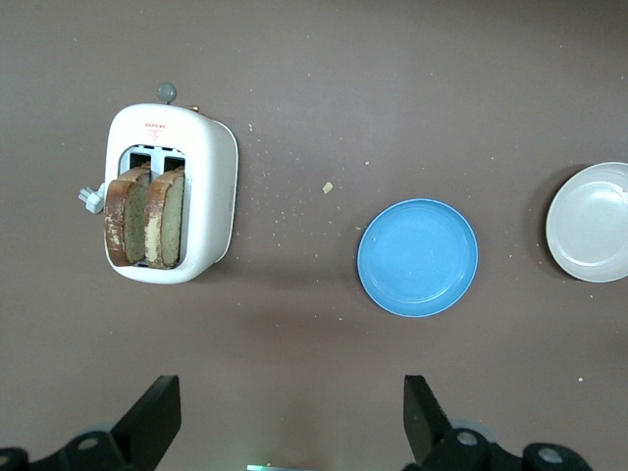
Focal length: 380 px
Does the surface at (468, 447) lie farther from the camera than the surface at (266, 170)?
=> no
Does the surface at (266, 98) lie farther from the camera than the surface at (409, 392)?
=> yes
